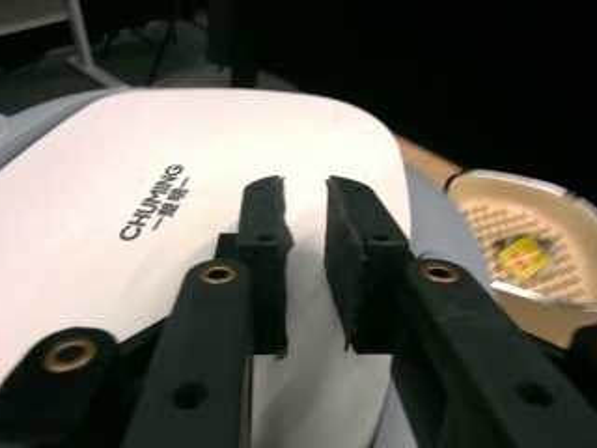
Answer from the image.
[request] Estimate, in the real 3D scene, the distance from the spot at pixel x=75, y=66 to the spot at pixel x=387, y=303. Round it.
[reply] about 231 centimetres
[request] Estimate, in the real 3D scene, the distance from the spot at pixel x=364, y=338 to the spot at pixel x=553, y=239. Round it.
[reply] about 36 centimetres
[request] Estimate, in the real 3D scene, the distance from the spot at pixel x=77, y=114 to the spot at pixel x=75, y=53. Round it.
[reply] about 230 centimetres
